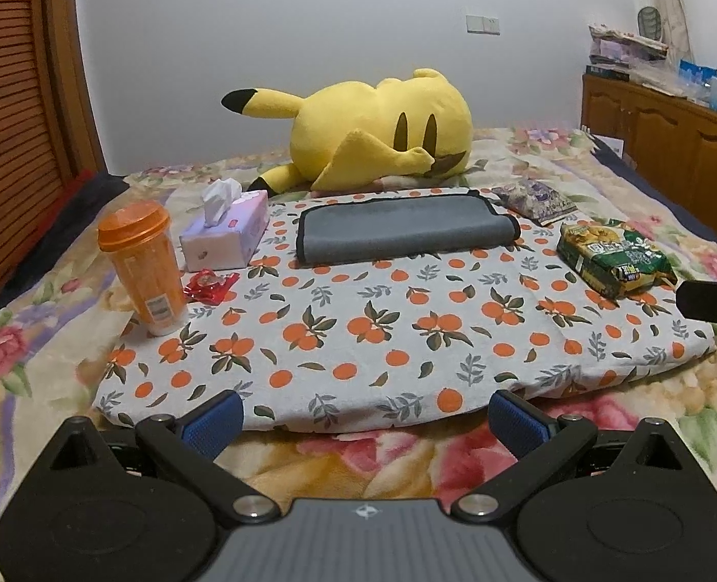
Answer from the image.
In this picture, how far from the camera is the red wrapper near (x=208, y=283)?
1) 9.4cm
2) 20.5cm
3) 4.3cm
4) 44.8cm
4)
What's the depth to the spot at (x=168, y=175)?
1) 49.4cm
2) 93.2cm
2)
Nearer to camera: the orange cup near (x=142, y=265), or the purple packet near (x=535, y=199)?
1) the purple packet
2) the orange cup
2)
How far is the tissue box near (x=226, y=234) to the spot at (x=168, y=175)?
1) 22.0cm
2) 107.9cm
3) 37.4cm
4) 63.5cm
4)
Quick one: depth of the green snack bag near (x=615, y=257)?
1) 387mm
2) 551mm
1)
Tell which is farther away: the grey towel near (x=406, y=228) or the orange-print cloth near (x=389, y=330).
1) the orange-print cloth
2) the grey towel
2)
